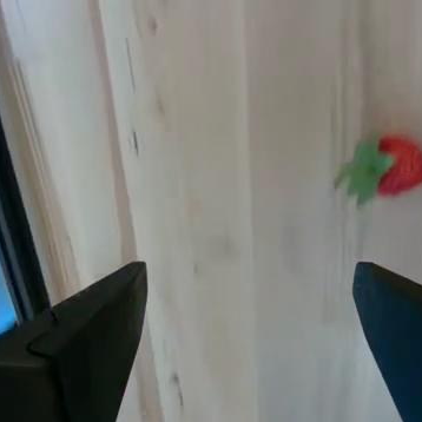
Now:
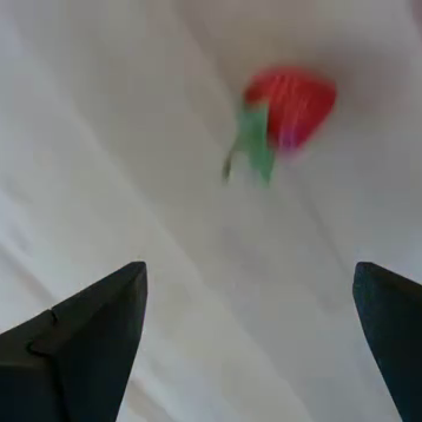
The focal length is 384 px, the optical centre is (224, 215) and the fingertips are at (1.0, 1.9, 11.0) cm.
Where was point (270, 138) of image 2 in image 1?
[380, 183]
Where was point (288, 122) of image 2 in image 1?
[396, 177]
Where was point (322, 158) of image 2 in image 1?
[401, 211]
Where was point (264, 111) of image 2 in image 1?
[388, 163]
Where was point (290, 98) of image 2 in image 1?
[408, 163]
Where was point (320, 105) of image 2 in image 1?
[420, 175]
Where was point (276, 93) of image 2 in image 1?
[402, 156]
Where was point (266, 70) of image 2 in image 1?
[400, 134]
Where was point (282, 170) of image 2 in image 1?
[372, 205]
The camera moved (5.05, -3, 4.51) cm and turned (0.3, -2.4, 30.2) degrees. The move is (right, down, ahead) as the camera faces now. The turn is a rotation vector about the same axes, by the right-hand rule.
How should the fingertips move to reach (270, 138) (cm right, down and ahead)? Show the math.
Same point in image 1: (380, 183)
Lens distortion: small
With the camera's turn undone = (380, 183) rotated by (-0.3, 2.4, -30.2) degrees = (361, 105)
Parallax in x = 361 - 270 = 91 px
Pixels from centre = 361 - 224 = 137 px
Depth = (focal length * move right - pixels from centre * move ahead) / parallax = (384 * 5.05 - 137 * 4.51) / 91 = (1939.2 - 617.87) / 91 = 1321.33 / 91 = 14.5 cm
Right of the camera = (x - centre x) * depth / focal length = (270 - 224) * 14.5 / 384 = 1.7 cm
Down from the camera = (y - centre y) * depth / focal length = (138 - 215) * 14.5 / 384 = -2.9 cm
Offset = (right, down, depth) - fingertips = (1.7, -2.9, 14.5) - (1.0, 1.9, 11.0) = (0.7, -4.8, 3.5) cm
Between the fingers? no
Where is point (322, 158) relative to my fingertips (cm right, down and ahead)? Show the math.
Same point in image 1: (401, 211)
Lens distortion: small
With the camera's turn undone = (401, 211) rotated by (-0.3, 2.4, -30.2) degrees = (394, 119)
Parallax in x = 394 - 322 = 72 px
Pixels from centre = 394 - 224 = 170 px
Depth = (focal length * move right - pixels from centre * move ahead) / parallax = (384 * 5.05 - 170 * 4.51) / 72 = (1939.2 - 766.7) / 72 = 1172.5 / 72 = 16.3 cm
Right of the camera = (x - centre x) * depth / focal length = (322 - 224) * 16.3 / 384 = 4.2 cm
Down from the camera = (y - centre y) * depth / focal length = (158 - 215) * 16.3 / 384 = -2.4 cm
Offset = (right, down, depth) - fingertips = (4.2, -2.4, 16.3) - (1.0, 1.9, 11.0) = (3.2, -4.3, 5.3) cm
Between the fingers? no
